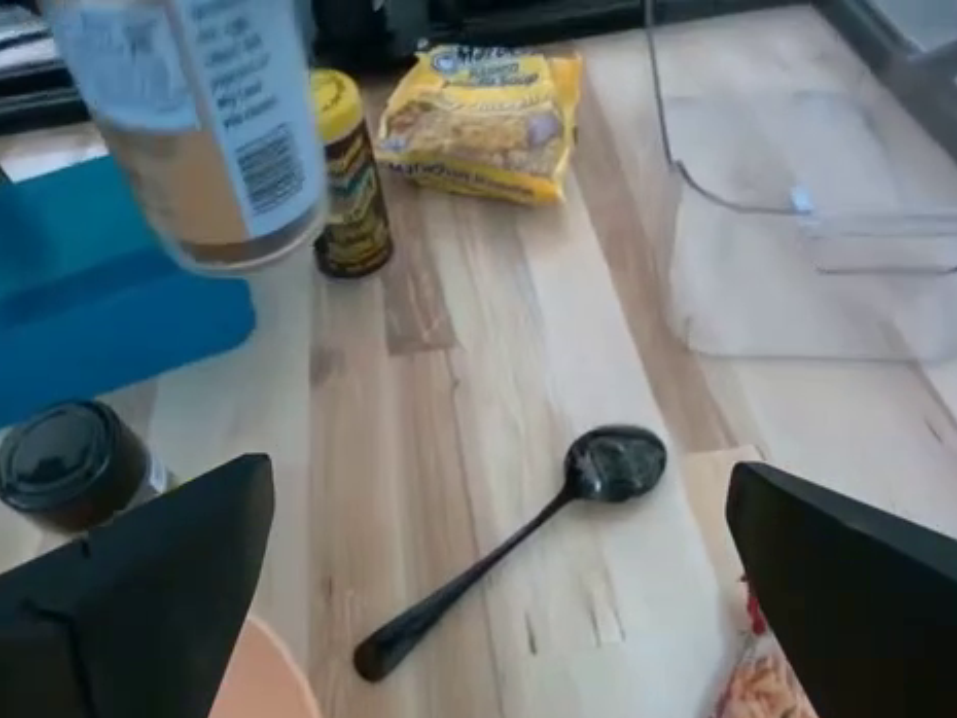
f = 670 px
> To be centred horizontally in the shot, must the white label at (x=116, y=40) move to the right or to the left?
right
> Is the straight-line separation between the small round jar at (x=75, y=472) and the gripper's fingertips more than 40cm? Return a boolean.
False
> Which direction in the image, down or up, should the small round jar at (x=75, y=472) be moved toward the yellow ramen soup packet at (x=476, y=126)?
up
> If the gripper's fingertips can travel only 18cm, is the lid at (x=340, y=110) out of reach? Return a boolean.
True
> in this photo, which way does the yellow ramen soup packet at (x=476, y=126) have to slide to end up at the small round jar at (x=75, y=472): right or left?
left
> The yellow ramen soup packet at (x=476, y=126) is where the white label at (x=116, y=40) needs to go. Does it have to move closer to the camera or farther from the camera?
farther
